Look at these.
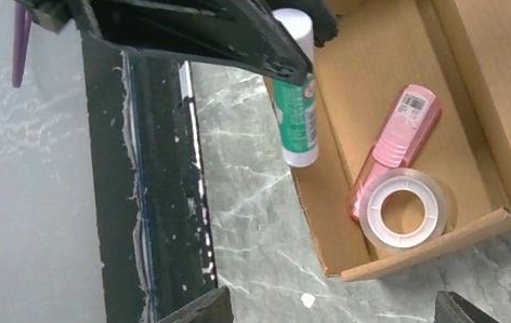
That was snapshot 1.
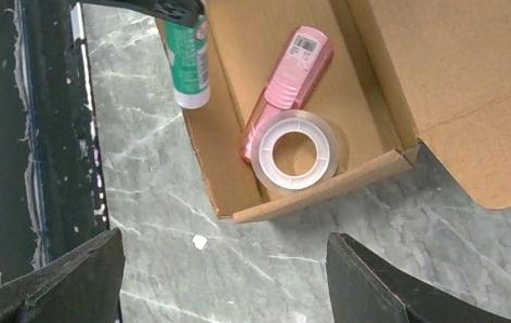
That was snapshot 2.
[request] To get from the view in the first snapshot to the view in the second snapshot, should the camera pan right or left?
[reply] Right.
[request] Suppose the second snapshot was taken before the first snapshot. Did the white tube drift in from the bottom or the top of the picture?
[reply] The top.
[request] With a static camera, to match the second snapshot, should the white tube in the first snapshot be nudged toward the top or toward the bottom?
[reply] Toward the top.
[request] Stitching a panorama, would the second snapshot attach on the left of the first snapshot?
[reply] No.
